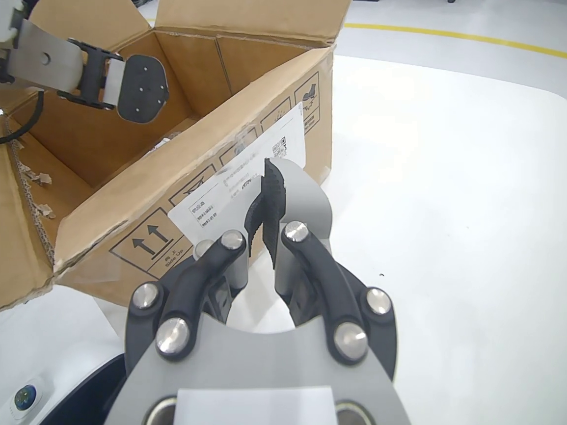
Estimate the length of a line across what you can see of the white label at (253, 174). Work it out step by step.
Physical size: about 12.6 cm
Edges: (183, 234), (304, 132)
Apparent size = sqrt((304 - 183)^2 + (234 - 132)^2) = 158 px
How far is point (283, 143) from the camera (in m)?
0.19
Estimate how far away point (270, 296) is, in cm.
23.0
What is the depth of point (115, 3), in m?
0.31
